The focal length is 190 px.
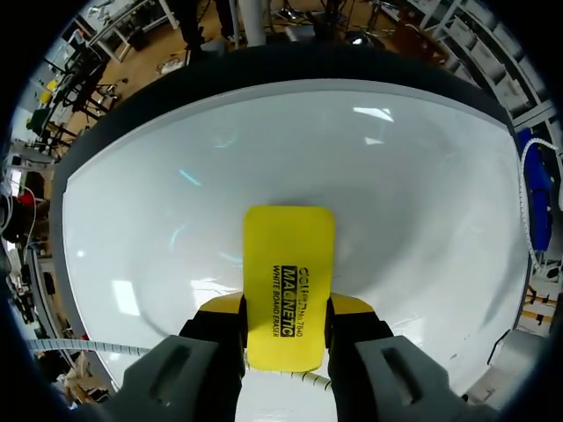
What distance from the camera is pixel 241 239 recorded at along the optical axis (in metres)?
0.12

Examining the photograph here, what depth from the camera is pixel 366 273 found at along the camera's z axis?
12.0 cm

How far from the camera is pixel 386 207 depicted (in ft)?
0.40

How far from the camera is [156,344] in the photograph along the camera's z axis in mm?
118

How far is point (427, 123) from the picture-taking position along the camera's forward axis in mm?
127

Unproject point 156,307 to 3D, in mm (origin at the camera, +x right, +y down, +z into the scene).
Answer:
(-117, 83, 121)

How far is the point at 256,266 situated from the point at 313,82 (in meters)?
0.15

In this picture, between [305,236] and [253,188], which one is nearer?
[305,236]

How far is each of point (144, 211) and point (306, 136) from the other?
148mm

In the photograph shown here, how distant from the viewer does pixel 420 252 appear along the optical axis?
11.9 cm

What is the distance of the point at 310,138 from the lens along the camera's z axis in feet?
0.42

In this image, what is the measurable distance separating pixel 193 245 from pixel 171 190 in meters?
0.05

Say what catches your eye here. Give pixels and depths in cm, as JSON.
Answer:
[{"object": "whiteboard", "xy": [177, 221], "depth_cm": 12.6}, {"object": "eraser", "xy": [289, 285], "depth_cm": 8.9}]

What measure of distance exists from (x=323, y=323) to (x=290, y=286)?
0.03 metres

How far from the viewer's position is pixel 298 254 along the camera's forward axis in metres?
0.09

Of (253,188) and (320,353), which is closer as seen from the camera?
(320,353)

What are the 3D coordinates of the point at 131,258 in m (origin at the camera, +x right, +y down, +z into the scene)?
(-0.144, 0.041, 0.125)
